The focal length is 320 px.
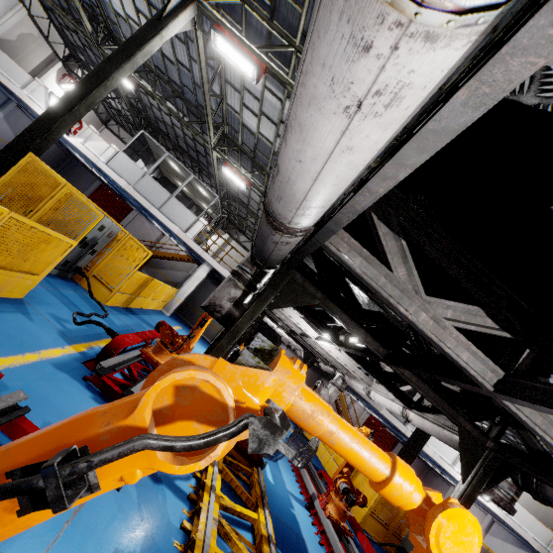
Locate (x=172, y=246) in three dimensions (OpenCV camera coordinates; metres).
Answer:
(-9.94, -2.86, 30.26)

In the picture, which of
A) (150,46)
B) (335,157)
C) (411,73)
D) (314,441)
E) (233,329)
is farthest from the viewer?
(150,46)

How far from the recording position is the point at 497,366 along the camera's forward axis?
2853 mm

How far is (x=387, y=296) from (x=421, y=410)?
16.2 feet

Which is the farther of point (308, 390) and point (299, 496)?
point (299, 496)

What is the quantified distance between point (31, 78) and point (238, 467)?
78.2ft

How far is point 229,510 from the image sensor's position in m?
4.89

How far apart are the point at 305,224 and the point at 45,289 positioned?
25.2ft

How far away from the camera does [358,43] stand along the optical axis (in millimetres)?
881

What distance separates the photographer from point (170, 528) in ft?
12.5

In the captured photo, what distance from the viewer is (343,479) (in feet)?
25.0

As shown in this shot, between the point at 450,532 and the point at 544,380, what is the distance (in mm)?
2212

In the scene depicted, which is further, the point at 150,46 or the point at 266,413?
the point at 150,46

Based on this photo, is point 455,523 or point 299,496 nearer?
point 455,523

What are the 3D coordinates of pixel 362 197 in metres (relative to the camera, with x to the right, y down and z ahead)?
(0.47, -0.43, 1.76)

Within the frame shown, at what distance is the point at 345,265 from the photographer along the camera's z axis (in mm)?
2717

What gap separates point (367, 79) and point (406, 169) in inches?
20.1

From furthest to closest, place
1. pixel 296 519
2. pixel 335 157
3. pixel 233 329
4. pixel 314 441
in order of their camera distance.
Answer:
pixel 296 519, pixel 314 441, pixel 233 329, pixel 335 157

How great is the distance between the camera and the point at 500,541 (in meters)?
21.8

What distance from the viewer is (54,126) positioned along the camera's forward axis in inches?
300

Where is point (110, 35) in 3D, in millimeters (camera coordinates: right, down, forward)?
(-8353, -12098, 16093)

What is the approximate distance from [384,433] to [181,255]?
2565 cm

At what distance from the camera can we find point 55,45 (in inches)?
869
